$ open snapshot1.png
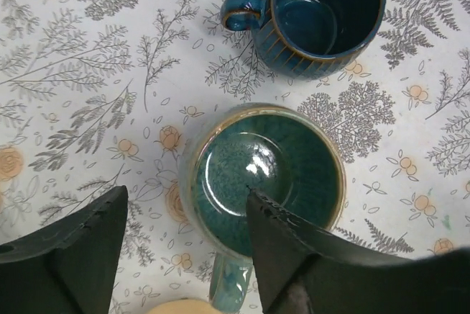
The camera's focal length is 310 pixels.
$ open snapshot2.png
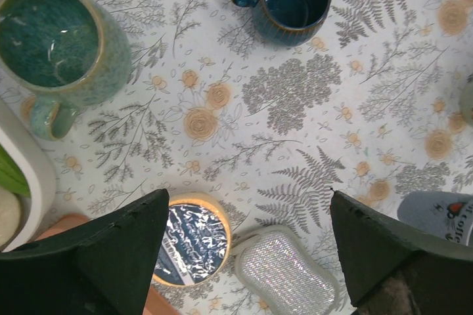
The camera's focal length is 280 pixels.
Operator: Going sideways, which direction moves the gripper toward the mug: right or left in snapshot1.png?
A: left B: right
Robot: B
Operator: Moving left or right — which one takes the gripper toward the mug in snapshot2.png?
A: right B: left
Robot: B
